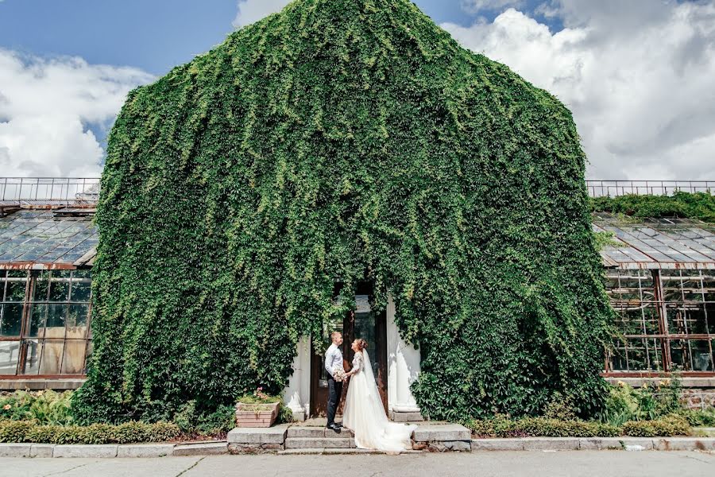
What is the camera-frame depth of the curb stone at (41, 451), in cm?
705.5
